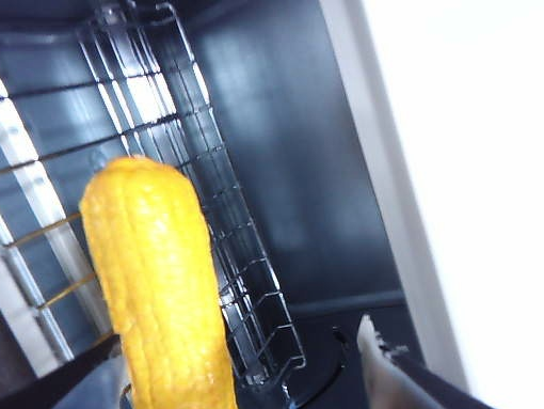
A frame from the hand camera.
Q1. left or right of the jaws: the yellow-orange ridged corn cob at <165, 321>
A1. It's left for the yellow-orange ridged corn cob at <165, 321>.

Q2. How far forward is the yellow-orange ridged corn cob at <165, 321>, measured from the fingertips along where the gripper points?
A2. Around 33 mm forward.

